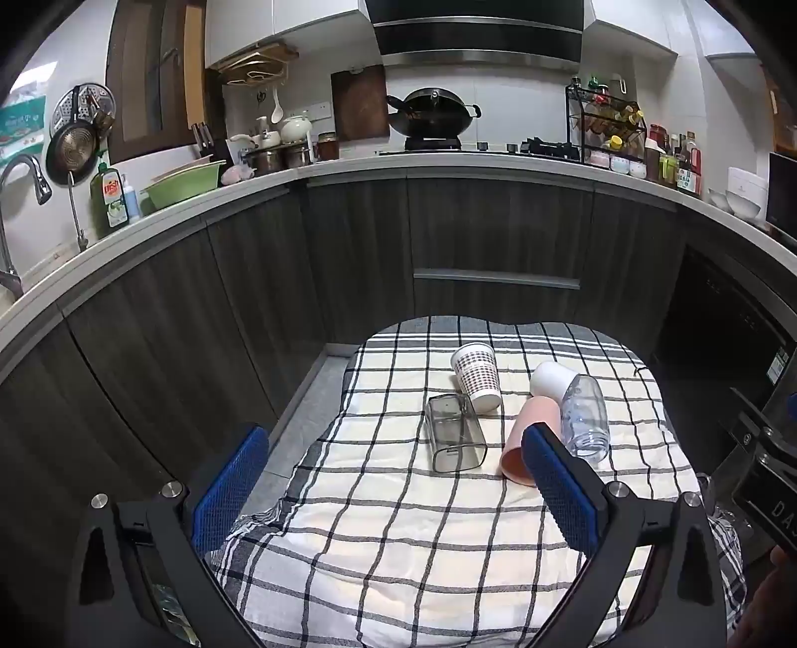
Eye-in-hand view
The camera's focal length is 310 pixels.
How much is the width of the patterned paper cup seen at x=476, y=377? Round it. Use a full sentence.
Edge to edge, the patterned paper cup seen at x=476, y=377 spans 6cm.
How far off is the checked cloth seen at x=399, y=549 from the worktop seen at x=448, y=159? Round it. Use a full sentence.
distance from the worktop to the checked cloth is roughly 91cm
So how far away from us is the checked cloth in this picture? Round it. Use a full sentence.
The distance from the camera to the checked cloth is 28cm.
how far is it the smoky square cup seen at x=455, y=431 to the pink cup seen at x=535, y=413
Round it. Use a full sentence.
Measured in 3D, the distance from the smoky square cup seen at x=455, y=431 to the pink cup seen at x=535, y=413 is 12cm.
